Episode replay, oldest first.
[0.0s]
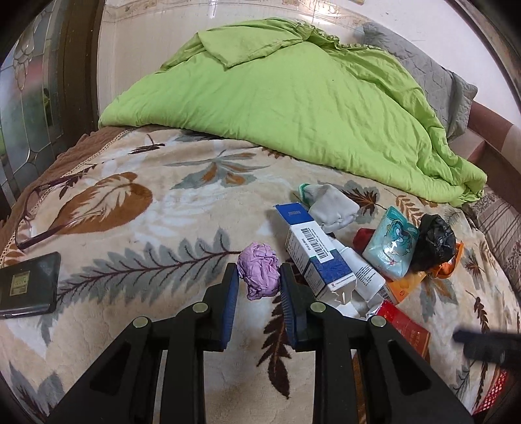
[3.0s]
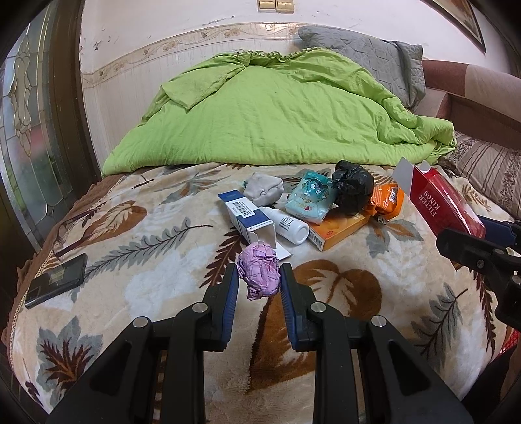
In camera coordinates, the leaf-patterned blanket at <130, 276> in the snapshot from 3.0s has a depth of 8.1 inches.
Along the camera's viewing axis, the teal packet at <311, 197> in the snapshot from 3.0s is 10.0 inches out.
